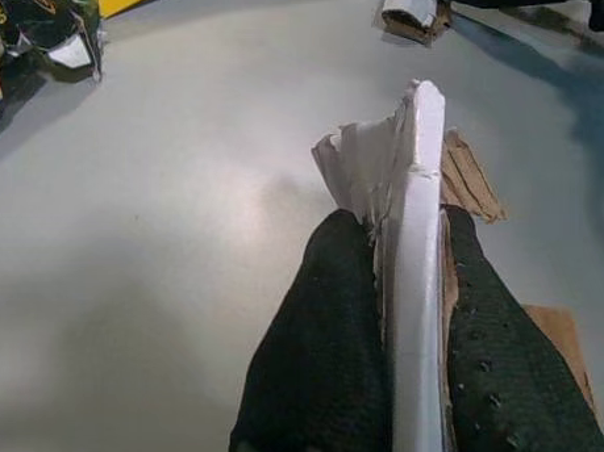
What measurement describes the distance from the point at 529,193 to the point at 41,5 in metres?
0.179

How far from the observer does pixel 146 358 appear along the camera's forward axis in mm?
154

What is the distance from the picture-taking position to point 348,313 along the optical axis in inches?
2.62

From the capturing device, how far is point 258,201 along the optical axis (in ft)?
0.599

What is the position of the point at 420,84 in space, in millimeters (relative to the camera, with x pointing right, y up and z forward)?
(20, 23, 86)

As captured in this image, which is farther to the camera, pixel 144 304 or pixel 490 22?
pixel 490 22

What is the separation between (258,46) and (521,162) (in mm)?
118

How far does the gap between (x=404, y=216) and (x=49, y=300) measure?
0.425 feet

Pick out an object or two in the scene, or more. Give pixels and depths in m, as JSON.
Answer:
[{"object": "thin white torn cardboard strip", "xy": [413, 205], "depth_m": 0.070}]

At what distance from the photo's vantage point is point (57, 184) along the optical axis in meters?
0.183

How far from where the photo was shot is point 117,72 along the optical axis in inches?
8.32

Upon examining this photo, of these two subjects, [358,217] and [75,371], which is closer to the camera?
[358,217]

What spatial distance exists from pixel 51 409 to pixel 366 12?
20.0cm

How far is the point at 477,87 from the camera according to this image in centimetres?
21.9

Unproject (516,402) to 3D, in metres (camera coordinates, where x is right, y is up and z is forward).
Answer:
(0.023, -0.019, 0.057)

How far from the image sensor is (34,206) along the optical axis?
179mm

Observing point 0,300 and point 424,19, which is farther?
point 424,19

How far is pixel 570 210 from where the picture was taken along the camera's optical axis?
188mm
